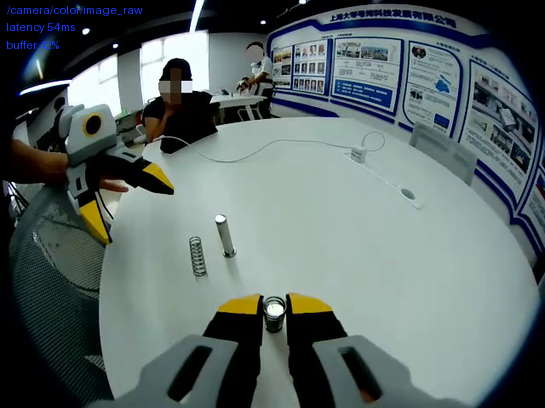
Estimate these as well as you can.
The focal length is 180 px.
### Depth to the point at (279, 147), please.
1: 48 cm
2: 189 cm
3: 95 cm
1

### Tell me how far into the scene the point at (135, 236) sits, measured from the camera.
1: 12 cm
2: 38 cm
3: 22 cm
3

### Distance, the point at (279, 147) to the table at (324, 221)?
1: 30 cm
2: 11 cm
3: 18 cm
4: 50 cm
1

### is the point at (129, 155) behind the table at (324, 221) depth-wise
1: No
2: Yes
1

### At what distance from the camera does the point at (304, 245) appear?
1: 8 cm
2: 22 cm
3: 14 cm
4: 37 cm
2

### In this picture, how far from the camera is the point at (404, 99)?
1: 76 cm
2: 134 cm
2

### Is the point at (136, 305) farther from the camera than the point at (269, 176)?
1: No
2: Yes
1

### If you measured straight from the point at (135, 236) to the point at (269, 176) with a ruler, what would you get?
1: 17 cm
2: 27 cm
2

